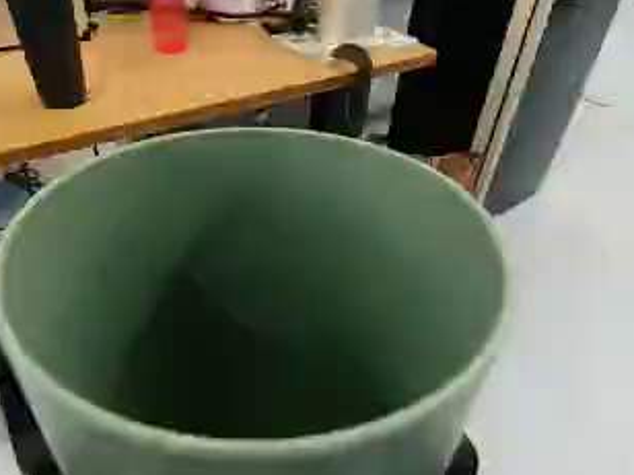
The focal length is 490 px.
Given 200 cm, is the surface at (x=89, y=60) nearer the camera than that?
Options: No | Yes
Yes
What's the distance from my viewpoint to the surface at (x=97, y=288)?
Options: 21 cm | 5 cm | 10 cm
10 cm
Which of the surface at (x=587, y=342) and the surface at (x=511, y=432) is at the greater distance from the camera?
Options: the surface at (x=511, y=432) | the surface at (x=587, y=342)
the surface at (x=587, y=342)
